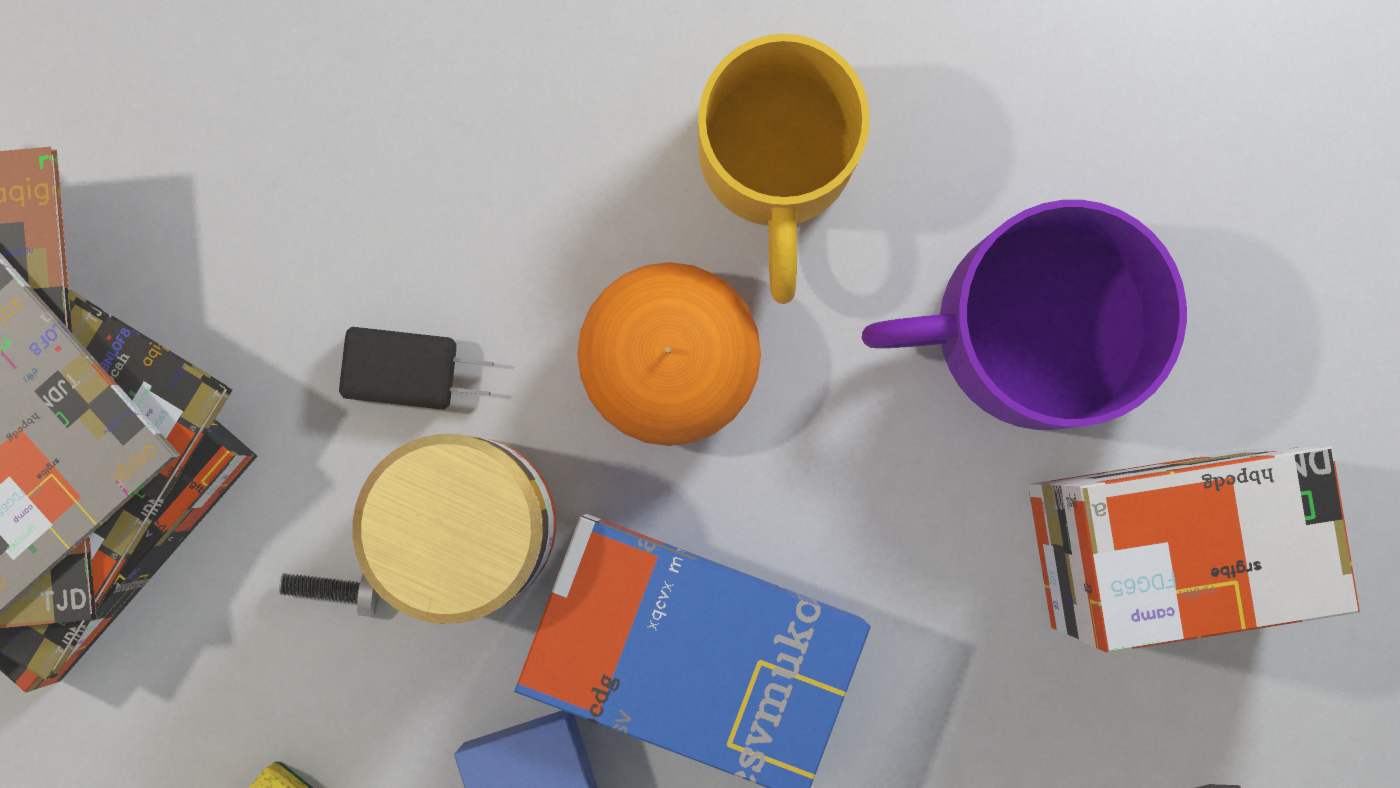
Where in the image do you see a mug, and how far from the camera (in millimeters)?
[781,138], 1126 millimeters

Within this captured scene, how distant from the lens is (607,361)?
1.064 metres

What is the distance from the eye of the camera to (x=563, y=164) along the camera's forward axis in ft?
3.707

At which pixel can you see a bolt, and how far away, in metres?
(332, 591), 1.110 metres

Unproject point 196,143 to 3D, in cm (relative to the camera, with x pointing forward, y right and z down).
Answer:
(113.0, -21.8, -10.8)

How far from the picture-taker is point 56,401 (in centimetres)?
102.7

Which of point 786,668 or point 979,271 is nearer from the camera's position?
point 786,668

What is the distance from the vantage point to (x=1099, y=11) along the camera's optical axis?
1.132 metres

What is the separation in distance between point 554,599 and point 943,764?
192 millimetres

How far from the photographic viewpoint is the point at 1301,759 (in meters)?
1.122

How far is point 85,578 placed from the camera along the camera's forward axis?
1036 millimetres

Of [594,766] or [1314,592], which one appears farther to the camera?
[594,766]

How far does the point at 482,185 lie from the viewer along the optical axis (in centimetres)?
113.0

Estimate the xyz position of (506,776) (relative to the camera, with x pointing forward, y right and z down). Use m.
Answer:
(1.074, -0.079, 0.157)

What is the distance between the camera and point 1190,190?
3.706 feet

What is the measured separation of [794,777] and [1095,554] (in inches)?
6.56

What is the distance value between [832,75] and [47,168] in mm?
318

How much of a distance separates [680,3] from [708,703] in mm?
304
